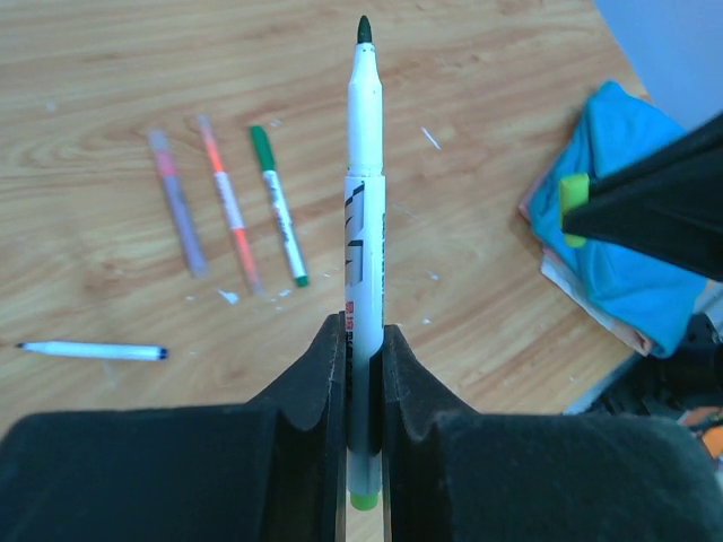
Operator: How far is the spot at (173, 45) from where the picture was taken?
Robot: 37.0 cm or so.
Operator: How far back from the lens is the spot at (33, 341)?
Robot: I'd estimate 28.1 cm.
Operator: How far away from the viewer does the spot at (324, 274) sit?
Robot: Its depth is about 36.5 cm.
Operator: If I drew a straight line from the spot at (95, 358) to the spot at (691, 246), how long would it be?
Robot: About 35.3 cm, straight-line.
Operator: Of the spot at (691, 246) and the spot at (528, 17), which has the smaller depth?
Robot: The spot at (691, 246), by the look of it.
